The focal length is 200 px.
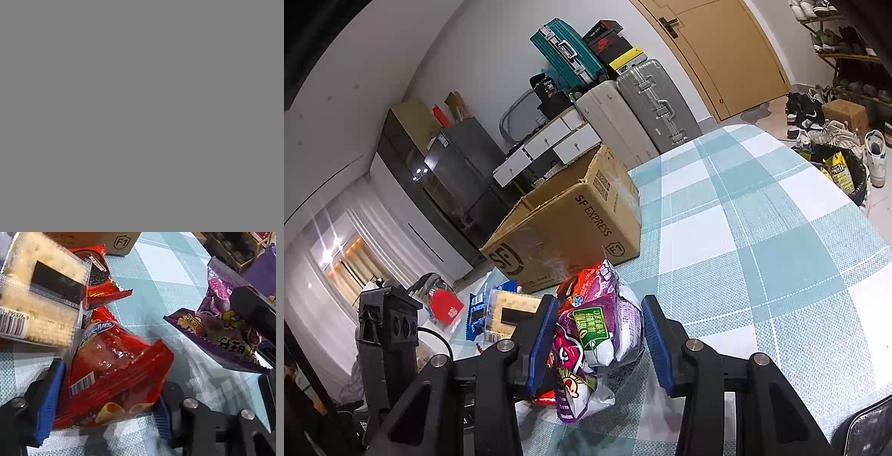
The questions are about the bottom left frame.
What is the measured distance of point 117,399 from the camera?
0.291ft

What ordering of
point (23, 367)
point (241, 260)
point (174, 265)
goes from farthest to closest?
point (241, 260)
point (174, 265)
point (23, 367)

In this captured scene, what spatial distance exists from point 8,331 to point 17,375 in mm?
47

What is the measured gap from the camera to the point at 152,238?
0.313 m

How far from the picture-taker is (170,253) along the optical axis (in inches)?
12.30

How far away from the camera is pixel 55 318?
113mm

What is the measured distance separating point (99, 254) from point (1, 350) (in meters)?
0.119

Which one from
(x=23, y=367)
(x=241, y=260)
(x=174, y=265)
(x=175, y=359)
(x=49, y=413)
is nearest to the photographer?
(x=49, y=413)

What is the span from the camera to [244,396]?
0.748 feet

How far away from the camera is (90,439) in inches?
4.92

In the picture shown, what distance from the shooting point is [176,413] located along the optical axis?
8.3 cm

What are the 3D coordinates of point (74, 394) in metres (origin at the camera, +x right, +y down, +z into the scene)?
(-0.031, 0.026, 0.096)

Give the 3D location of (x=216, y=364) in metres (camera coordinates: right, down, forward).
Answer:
(0.096, 0.026, 0.229)

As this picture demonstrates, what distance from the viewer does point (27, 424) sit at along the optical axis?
0.214ft

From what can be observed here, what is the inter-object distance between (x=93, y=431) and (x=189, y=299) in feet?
0.686

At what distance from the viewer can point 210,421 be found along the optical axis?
0.075m

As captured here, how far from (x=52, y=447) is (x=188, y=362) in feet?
0.495

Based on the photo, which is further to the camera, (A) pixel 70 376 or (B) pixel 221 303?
(B) pixel 221 303

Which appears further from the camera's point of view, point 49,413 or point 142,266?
point 142,266

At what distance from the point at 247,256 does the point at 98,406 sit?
1905 mm

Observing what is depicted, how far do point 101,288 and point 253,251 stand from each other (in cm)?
183.1

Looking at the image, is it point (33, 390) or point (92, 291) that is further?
point (92, 291)

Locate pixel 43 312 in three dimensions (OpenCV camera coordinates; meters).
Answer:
(-0.054, -0.017, 0.104)
